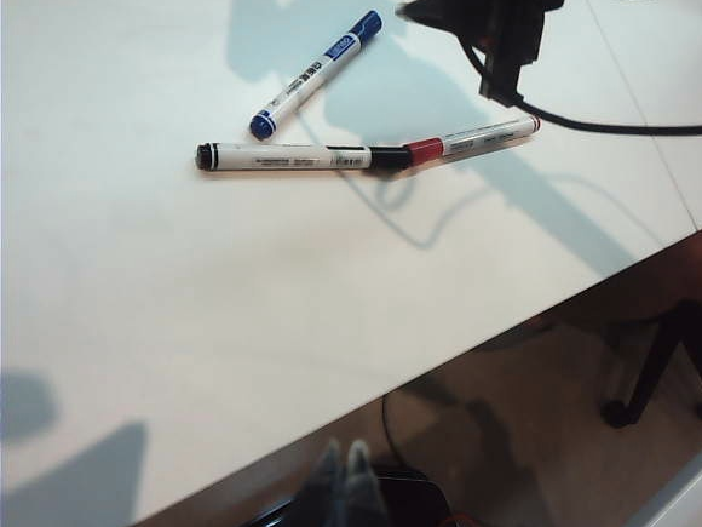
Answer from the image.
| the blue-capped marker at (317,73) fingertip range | 32.8 centimeters |
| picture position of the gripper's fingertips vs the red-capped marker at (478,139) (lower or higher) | lower |
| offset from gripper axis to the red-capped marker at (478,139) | 7.0 centimeters to the right and 5.5 centimeters down |
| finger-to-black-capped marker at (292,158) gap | 28.2 centimeters |
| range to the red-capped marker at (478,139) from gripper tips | 36.9 centimeters |
